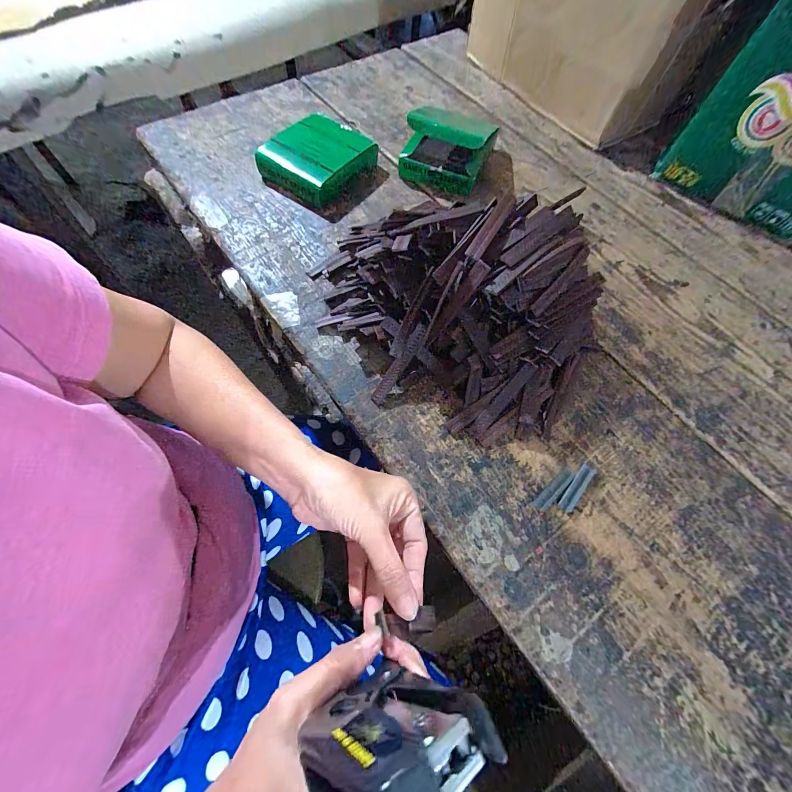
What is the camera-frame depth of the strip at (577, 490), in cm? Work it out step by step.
Edges: (591, 465), (562, 511)
Physical size parallel to the image plane ~ 5.2 cm
Apparent size = sqrt((591 - 562)**2 + (511 - 465)**2) = 54 px
Focal length ~ 340 px
Depth = focal length * physical size / apparent size = 340 * 5.2 / 54 = 32.7 cm
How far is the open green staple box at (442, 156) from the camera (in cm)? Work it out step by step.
Edges: (406, 121), (494, 146)
Physical size parallel to the image plane ~ 12.5 cm
Apparent size = sqrt((494 - 406)**2 + (146 - 121)**2) = 91 px
Depth = focal length * physical size / apparent size = 340 * 12.5 / 91 = 46.7 cm
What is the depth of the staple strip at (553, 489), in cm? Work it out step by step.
Edges: (574, 471), (535, 510)
Physical size parallel to the image plane ~ 5.2 cm
Apparent size = sqrt((574 - 535)**2 + (510 - 471)**2) = 55 px
Depth = focal length * physical size / apparent size = 340 * 5.2 / 55 = 32.1 cm
